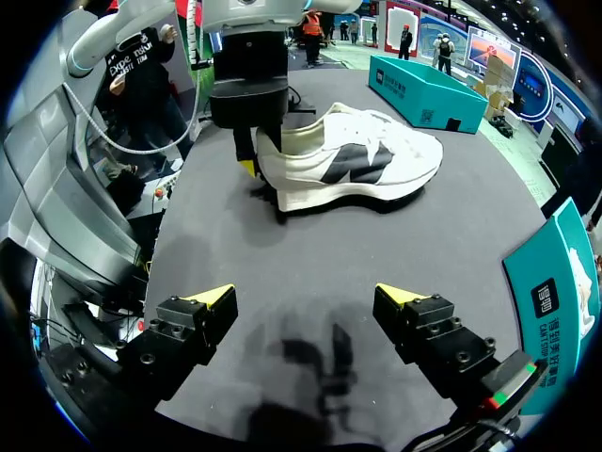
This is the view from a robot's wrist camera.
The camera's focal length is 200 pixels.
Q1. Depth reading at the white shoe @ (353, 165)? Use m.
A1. Its depth is about 0.251 metres.

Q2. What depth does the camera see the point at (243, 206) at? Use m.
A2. 0.319 metres.

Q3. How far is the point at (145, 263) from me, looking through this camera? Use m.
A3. 0.511 metres from the camera.

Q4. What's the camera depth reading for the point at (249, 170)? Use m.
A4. It's 0.268 metres away.

